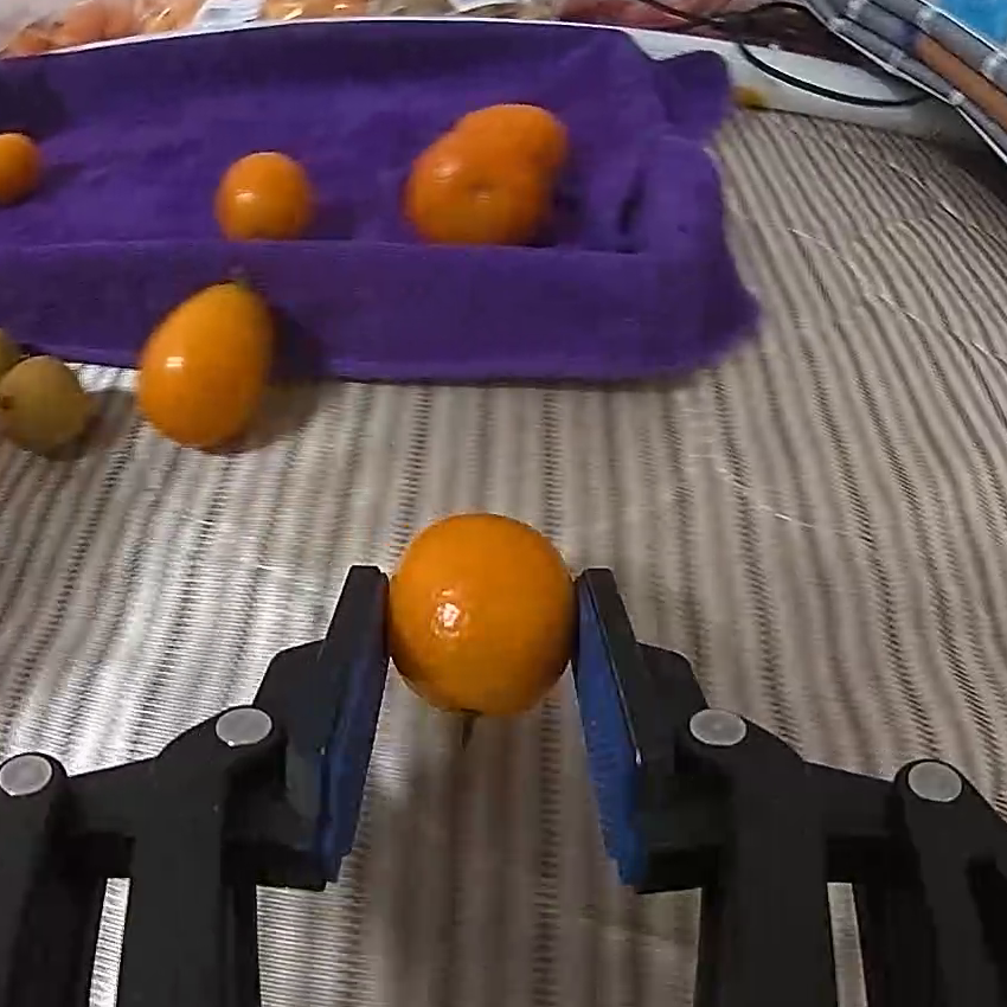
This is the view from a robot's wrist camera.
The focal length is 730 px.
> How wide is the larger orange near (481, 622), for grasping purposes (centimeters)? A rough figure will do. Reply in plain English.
The width of the larger orange near (481, 622) is 3cm.
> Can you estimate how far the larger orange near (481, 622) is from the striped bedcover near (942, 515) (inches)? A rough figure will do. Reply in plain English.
From the striped bedcover near (942, 515) to the larger orange near (481, 622) it is 5in.
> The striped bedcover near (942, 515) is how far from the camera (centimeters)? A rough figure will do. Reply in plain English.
In this image, the depth of the striped bedcover near (942, 515) is roughly 16cm.
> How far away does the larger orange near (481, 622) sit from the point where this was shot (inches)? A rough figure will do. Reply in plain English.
The larger orange near (481, 622) has a depth from the camera of 4in.
